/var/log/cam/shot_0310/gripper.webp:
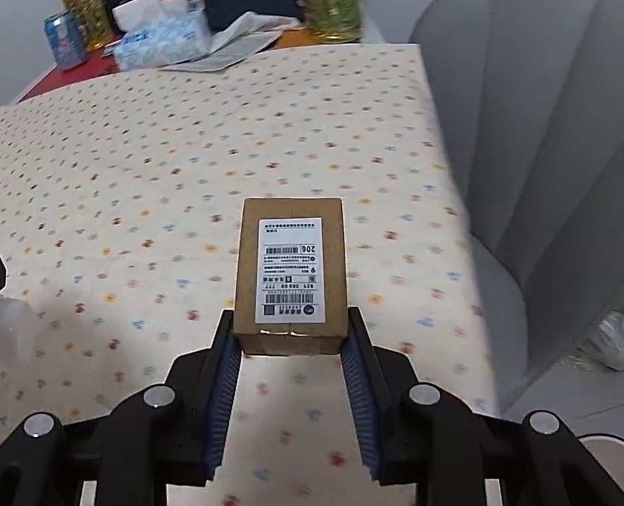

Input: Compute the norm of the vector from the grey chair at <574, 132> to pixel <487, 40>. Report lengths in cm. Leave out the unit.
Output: 18.6
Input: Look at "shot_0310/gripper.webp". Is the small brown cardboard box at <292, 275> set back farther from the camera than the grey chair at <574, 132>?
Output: No.
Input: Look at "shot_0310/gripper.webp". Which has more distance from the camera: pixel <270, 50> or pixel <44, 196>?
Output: pixel <270, 50>
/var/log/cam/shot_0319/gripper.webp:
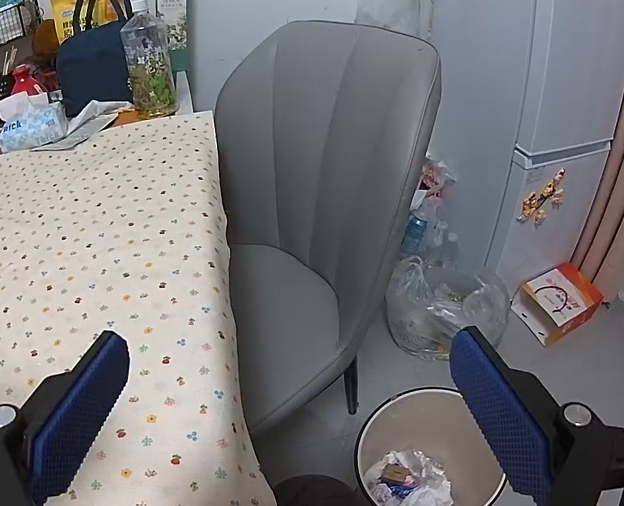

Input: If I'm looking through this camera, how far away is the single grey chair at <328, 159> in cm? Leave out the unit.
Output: 70.3
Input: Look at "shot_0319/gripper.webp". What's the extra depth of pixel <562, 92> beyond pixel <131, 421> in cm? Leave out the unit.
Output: 53.2
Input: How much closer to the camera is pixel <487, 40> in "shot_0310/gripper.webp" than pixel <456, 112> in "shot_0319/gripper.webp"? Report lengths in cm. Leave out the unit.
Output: 59.3
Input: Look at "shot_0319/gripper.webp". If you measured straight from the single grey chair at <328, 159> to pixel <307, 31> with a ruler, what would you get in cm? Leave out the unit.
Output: 25.4
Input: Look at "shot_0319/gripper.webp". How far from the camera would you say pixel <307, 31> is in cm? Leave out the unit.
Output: 68.8
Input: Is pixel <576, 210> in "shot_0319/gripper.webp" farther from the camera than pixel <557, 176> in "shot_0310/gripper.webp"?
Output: Yes.
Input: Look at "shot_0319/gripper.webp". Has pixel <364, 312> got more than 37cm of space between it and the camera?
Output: Yes.
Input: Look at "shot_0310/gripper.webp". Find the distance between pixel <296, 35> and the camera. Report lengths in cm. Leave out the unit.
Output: 56.6
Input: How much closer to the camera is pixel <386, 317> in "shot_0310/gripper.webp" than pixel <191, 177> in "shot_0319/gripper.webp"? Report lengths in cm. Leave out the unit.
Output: 28.5
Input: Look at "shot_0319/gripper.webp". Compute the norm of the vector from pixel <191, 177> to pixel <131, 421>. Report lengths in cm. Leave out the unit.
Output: 34.8
